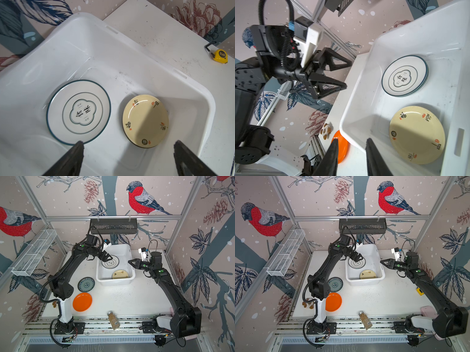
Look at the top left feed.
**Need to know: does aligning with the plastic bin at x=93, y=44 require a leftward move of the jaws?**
yes

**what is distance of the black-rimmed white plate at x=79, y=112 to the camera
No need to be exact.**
approx. 320mm

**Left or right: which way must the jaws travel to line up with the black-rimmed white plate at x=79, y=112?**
left

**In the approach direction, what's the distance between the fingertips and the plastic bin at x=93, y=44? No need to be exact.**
approx. 304mm

